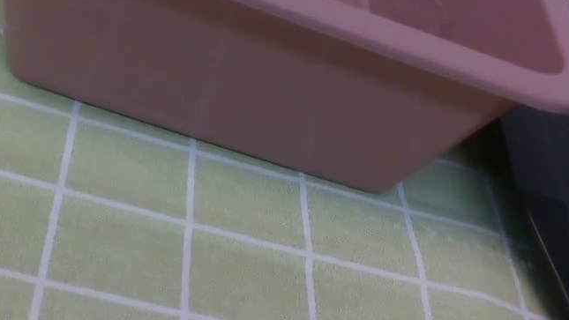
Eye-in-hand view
How far into the scene is the point at <437, 228>, counting from the camera?
(a) 128 cm (b) 34 cm (c) 53 cm (d) 83 cm
Answer:
(b)
What's the depth to the point at <7, 130>?
(a) 28 cm (b) 15 cm (c) 8 cm
Answer:
(a)
Can you tell how far the point at <76, 52> is from the camera?
(a) 28 cm (b) 18 cm (c) 11 cm (d) 7 cm
Answer:
(a)
